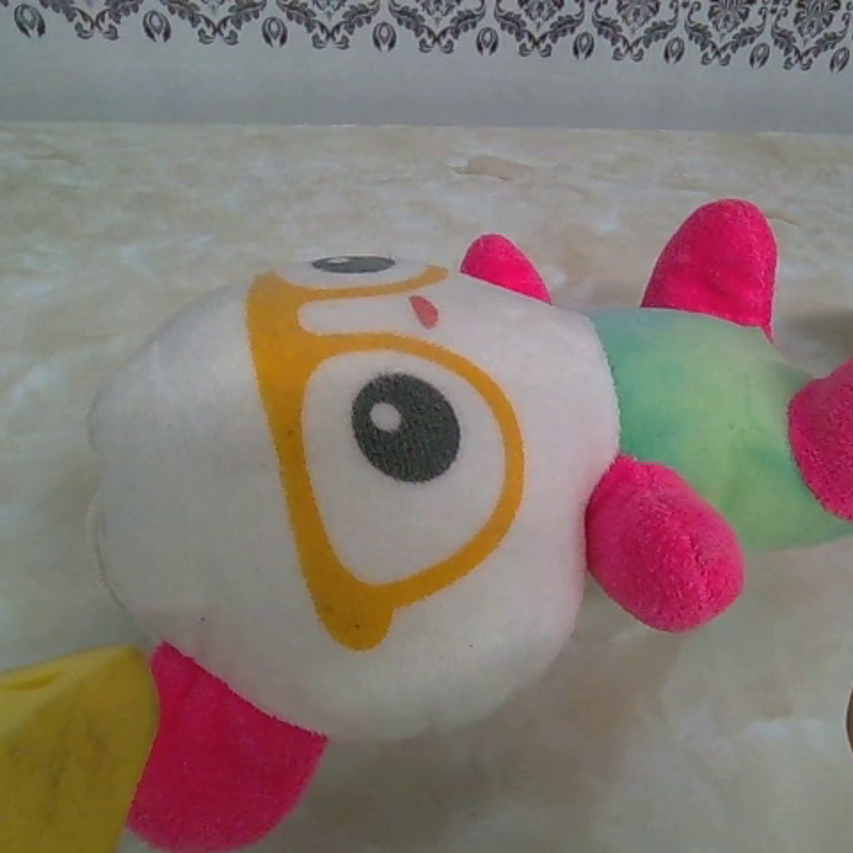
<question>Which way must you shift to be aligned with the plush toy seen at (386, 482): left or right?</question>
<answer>left</answer>
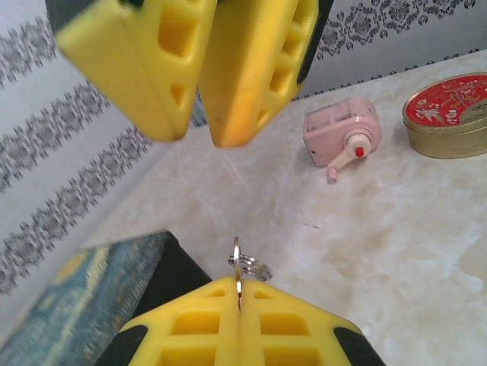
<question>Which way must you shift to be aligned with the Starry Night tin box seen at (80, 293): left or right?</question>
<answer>left</answer>
